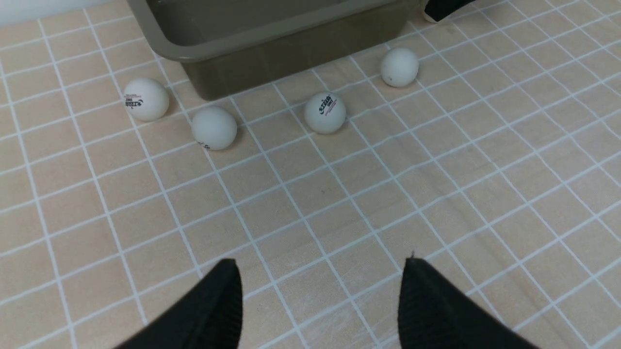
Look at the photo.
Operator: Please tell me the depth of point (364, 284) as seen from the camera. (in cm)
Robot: Approx. 35.2 centimeters.
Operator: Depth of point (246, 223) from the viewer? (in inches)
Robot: Approx. 14.7 inches.
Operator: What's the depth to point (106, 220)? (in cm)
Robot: Approx. 36.4 centimeters.
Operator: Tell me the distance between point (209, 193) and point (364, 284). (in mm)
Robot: Approx. 155 millimeters.
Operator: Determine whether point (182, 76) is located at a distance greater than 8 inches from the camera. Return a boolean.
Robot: True
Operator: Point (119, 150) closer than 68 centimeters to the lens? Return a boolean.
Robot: True
